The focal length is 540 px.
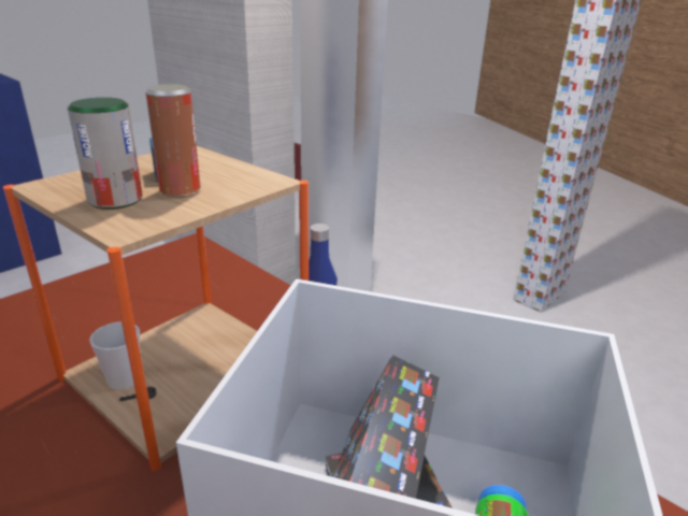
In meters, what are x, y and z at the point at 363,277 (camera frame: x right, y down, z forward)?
(0.081, 0.081, 2.191)

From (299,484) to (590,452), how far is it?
37.6 centimetres

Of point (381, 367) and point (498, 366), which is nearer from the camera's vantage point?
point (498, 366)

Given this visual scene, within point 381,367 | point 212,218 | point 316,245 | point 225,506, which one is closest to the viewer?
point 225,506

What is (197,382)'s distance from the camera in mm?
850

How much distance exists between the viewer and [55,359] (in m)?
0.837

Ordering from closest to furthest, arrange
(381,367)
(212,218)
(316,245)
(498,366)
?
1. (212,218)
2. (498,366)
3. (381,367)
4. (316,245)

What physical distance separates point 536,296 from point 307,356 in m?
1.758

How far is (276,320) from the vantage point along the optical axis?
2.169 ft

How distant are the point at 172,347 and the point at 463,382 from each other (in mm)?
500

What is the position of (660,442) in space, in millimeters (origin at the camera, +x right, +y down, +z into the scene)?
(993, 578, 1683)

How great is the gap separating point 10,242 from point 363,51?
1845mm

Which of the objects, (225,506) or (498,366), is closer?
(225,506)

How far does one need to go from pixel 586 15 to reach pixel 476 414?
162.5cm

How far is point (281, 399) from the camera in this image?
0.727 metres

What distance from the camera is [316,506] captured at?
1.504 ft

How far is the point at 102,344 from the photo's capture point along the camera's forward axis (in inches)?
32.73

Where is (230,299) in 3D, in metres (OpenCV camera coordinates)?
(-0.229, 0.083, 1.083)

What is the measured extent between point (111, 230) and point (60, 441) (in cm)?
34.9

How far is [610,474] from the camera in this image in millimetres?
548

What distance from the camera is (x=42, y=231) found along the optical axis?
100.13 inches

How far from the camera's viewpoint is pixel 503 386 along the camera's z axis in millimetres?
706

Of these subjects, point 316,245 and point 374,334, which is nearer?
point 374,334
